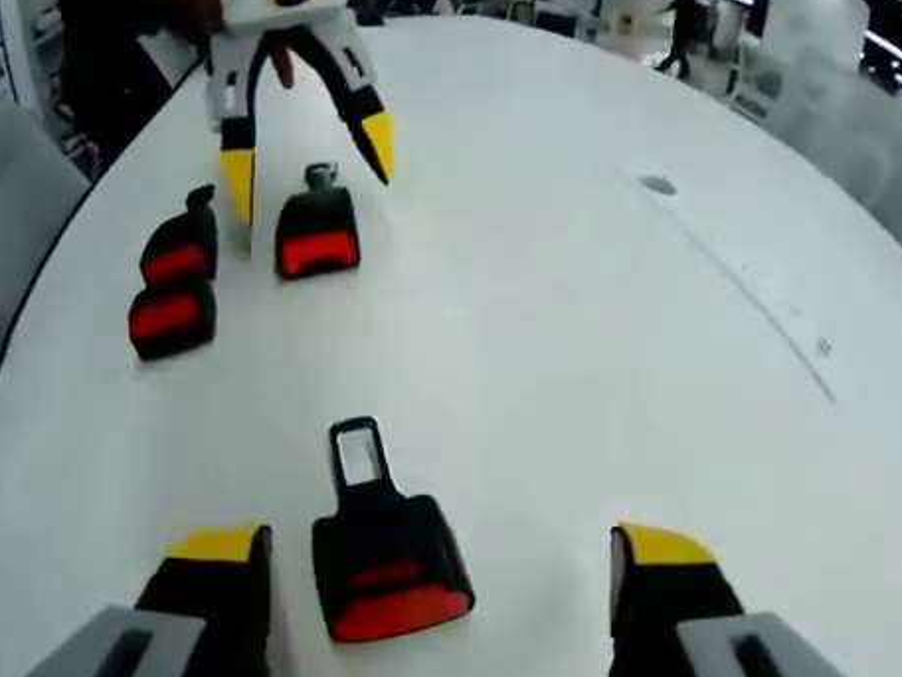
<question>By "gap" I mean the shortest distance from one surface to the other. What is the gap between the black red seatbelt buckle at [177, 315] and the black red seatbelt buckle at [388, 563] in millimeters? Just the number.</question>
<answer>88</answer>
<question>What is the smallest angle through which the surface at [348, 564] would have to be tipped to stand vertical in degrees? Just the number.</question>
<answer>81</answer>
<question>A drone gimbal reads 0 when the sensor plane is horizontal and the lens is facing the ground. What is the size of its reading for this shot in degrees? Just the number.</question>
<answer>41</answer>
